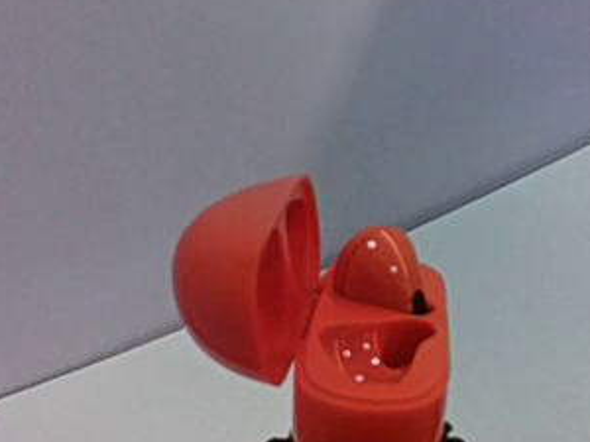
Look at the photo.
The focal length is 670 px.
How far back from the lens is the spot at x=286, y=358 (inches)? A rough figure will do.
The camera is 4 in from the spot at x=286, y=358.
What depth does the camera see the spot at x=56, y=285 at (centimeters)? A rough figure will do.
It's about 61 cm away.
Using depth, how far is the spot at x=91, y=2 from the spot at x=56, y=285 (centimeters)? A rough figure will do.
It comes to 26 cm.
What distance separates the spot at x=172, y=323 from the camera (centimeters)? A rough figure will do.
Roughly 68 cm.
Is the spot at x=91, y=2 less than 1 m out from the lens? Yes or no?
yes
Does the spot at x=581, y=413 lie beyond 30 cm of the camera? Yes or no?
yes
